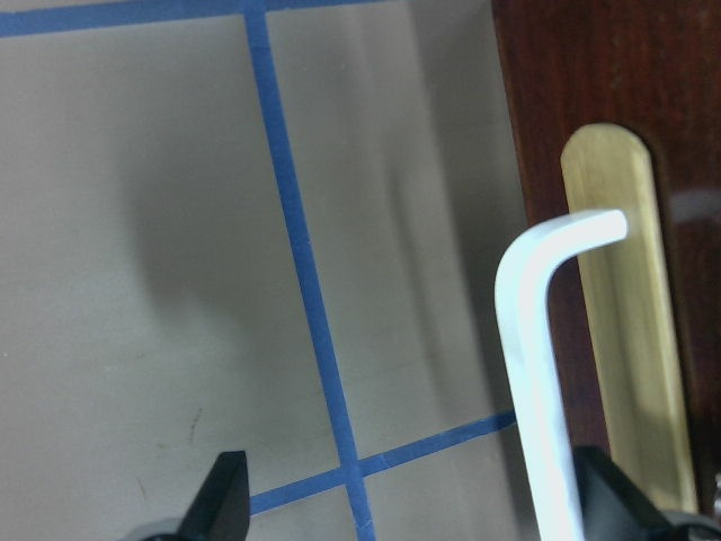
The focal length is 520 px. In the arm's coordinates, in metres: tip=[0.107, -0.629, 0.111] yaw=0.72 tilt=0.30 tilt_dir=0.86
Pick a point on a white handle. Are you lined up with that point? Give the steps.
White handle: at (524, 372)
Spot straight below the gripper: (324, 369)
Gap right in the image: about 0.028 m
Gap up in the image: about 0.030 m
Image right, in the arm's axes = (cos(yaw), sin(yaw)) = (cos(0.72), sin(0.72)) = (0.752, 0.659)
Image up, in the arm's axes = (-sin(yaw), cos(yaw)) = (-0.659, 0.752)
Move = gap right * image right + gap up * image up = 0.028 * (0.752, 0.659) + 0.030 * (-0.659, 0.752) = (0.001, 0.041) m
Goal = tip + move = (0.107, -0.629) + (0.001, 0.041) = (0.108, -0.588) m
Length of the move = sqrt(0.001^2 + 0.041^2) = 0.041 m
Lined up (within 0.02 m)? 0.041 >= 0.02, so no
